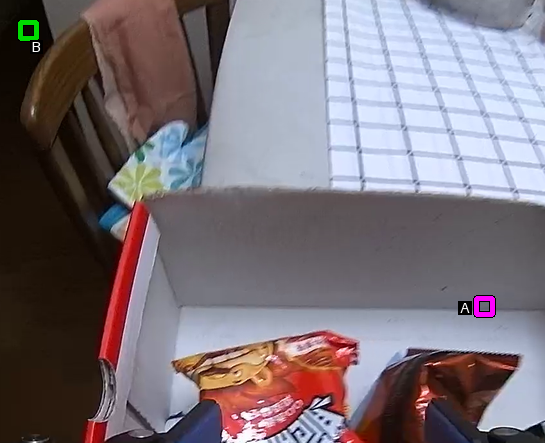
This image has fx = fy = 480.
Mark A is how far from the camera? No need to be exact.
about 310 mm
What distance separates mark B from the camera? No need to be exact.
about 2349 mm
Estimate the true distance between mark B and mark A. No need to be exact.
about 2826 mm
